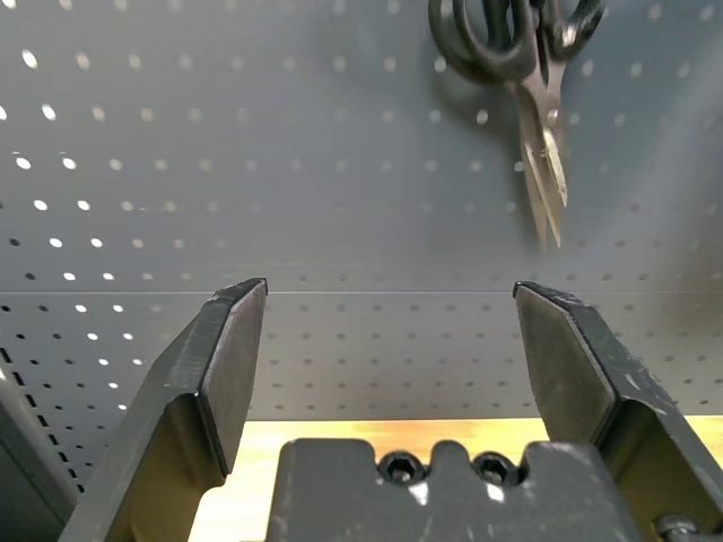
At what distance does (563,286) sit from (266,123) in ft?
0.671

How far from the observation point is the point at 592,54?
0.686 ft

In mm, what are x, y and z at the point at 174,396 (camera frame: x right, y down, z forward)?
(-32, 22, 76)

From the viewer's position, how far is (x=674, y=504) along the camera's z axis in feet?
0.217

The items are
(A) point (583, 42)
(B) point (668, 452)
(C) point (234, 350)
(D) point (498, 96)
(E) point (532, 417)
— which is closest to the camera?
(B) point (668, 452)

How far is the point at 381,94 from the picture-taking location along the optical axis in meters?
0.215

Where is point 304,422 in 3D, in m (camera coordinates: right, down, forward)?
(-0.042, 0.118, 0.341)

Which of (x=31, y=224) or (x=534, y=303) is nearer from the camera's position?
(x=534, y=303)

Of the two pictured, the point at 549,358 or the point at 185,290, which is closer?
the point at 549,358

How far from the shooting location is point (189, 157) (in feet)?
0.751

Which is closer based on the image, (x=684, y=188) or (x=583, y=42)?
(x=583, y=42)

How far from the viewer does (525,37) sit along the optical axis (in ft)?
0.559

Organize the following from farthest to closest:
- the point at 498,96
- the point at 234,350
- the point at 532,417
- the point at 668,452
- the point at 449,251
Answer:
the point at 532,417 → the point at 449,251 → the point at 498,96 → the point at 234,350 → the point at 668,452

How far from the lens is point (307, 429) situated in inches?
13.31

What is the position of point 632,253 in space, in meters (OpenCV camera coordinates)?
(0.168, -0.010, 0.270)

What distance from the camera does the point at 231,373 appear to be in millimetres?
94

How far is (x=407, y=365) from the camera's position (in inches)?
12.33

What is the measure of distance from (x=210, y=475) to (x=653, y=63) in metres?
0.255

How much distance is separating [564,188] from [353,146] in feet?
0.353

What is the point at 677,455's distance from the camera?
6.6cm

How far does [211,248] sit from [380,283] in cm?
10.2

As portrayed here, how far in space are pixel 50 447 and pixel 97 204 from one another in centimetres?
23.2

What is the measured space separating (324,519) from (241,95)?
0.206 meters
